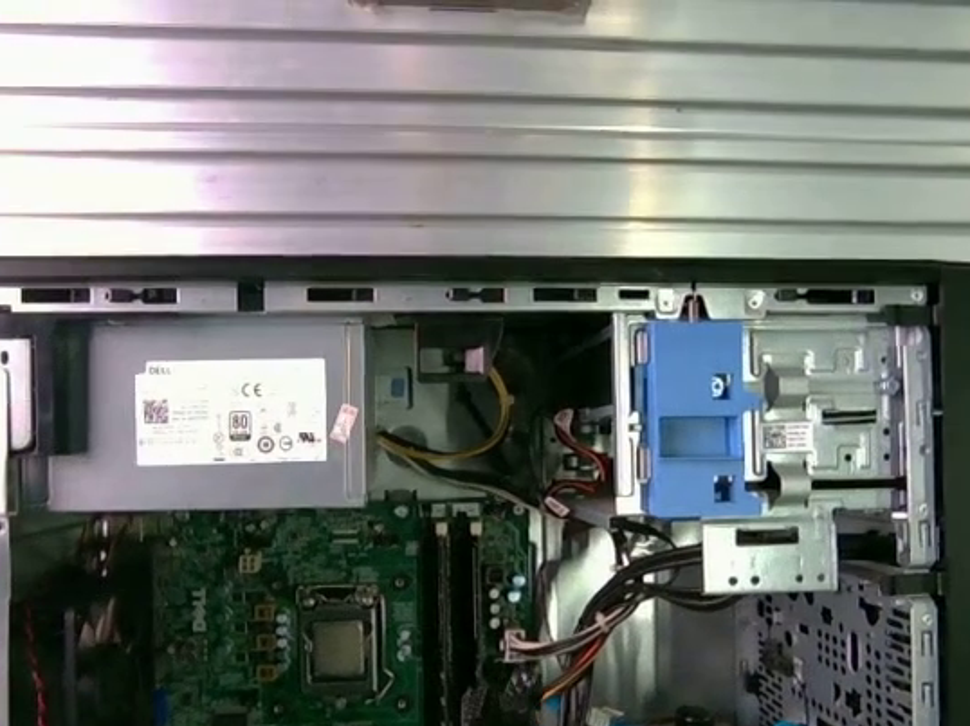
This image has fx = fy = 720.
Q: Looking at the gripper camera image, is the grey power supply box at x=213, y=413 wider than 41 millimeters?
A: yes
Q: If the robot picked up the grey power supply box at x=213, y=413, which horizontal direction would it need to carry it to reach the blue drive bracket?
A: right
